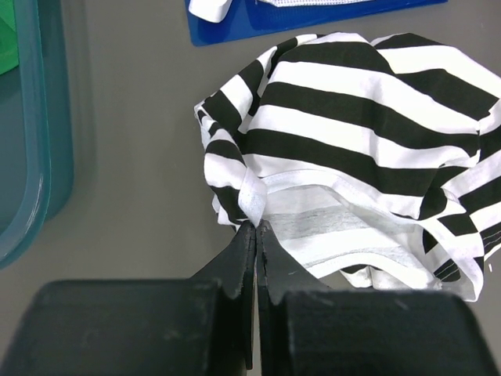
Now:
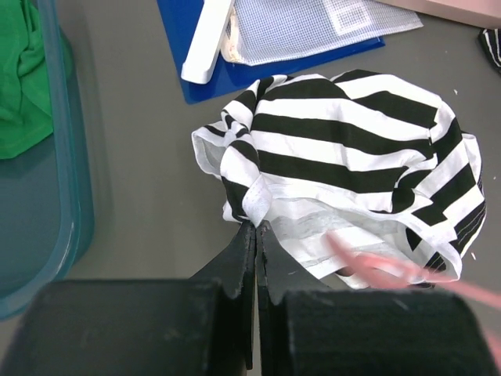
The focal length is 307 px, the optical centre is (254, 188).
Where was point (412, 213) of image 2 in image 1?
[439, 219]
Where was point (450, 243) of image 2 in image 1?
[475, 259]
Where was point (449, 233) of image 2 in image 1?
[476, 247]
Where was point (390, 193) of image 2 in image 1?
[420, 198]
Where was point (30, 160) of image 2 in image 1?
[1, 91]
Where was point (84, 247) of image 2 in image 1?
[61, 202]
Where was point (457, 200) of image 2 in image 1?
[490, 205]
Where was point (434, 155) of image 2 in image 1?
[478, 152]
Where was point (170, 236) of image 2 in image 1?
[159, 201]
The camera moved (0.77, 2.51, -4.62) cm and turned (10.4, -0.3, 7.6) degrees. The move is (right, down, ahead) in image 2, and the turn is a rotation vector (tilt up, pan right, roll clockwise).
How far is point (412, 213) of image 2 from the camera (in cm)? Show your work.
In image 1: (439, 219)
Lens distortion: small
Corrected for the turn = (439, 219) rotated by (-10.4, 0.3, -7.6) degrees = (453, 251)
Parallax in x = 453 − 412 = 41 px
Pixels from centre = 453 − 254 = 199 px
Depth = (focal length × move right − pixels from centre × move ahead) ÷ parallax = (307 × 0.77 − 199 × (-4.62)) ÷ 41 = (236.39 − (-919.38)) ÷ 41 = 1155.77 ÷ 41 = 28.2 cm
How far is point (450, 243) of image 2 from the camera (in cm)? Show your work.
In image 1: (475, 259)
Lens distortion: small
Corrected for the turn = (475, 259) rotated by (-10.4, 0.3, -7.6) degrees = (501, 289)
Parallax in x = 501 − 450 = 51 px
Pixels from centre = 501 − 254 = 247 px
Depth = (focal length × move right − pixels from centre × move ahead) ÷ parallax = (307 × 0.77 − 247 × (-4.62)) ÷ 51 = (236.39 − (-1141.14)) ÷ 51 = 1377.53 ÷ 51 = 27.0 cm
